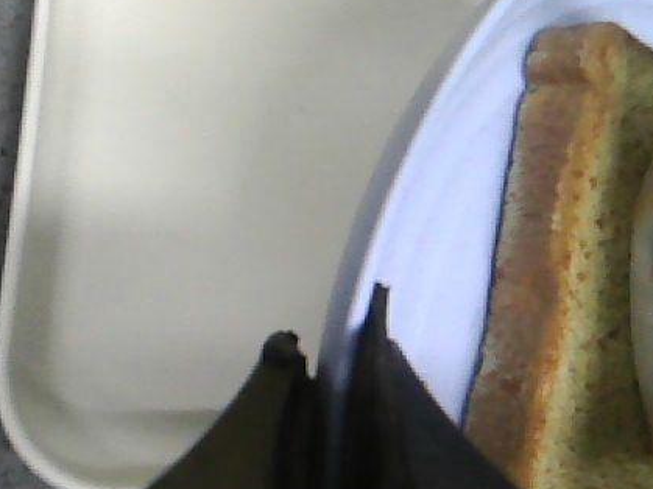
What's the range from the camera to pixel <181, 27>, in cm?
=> From the lens, pixel <181, 27> is about 23.6 cm away.
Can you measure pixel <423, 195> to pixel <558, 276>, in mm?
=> The direct distance between pixel <423, 195> and pixel <558, 276> works out to 32 mm.
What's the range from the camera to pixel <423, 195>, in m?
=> Along the camera's viewing axis, pixel <423, 195> is 0.149 m out.
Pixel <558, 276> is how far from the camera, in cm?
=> From the lens, pixel <558, 276> is about 15.3 cm away.
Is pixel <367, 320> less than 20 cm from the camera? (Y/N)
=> Y
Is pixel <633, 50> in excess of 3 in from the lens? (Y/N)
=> Y
